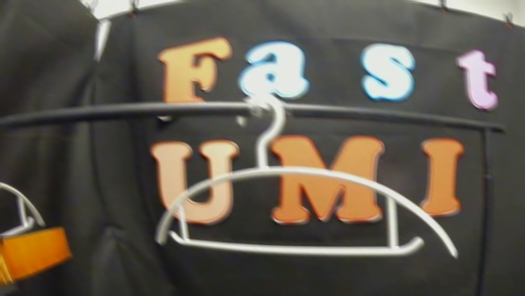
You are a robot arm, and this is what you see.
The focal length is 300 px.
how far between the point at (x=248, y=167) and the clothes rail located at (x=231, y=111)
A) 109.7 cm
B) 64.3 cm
B
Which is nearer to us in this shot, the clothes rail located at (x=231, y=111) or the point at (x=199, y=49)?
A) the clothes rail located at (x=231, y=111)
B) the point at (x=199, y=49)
A
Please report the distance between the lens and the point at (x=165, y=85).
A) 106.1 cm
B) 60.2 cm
A
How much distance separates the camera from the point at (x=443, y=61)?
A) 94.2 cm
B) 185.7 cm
A
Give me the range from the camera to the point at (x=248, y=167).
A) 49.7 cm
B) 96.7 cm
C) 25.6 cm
B
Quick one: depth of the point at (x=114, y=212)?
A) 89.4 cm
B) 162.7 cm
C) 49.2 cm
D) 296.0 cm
A
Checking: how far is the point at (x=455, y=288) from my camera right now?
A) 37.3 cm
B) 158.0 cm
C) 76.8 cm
C
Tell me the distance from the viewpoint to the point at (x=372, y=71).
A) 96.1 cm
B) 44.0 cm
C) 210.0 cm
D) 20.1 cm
A
